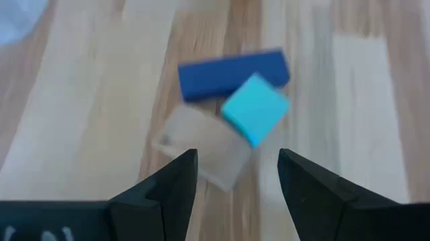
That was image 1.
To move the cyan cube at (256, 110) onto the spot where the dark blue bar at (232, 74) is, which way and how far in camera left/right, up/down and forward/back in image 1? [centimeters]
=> left: 1.3, then up: 2.6, then forward: 2.0
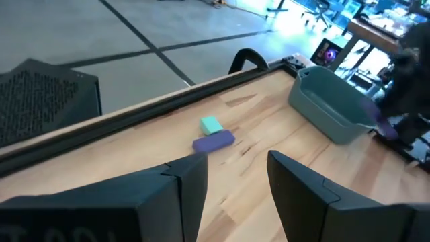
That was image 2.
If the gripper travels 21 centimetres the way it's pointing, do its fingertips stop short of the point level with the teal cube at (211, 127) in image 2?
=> Yes.
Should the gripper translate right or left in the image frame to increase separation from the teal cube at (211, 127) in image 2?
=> right
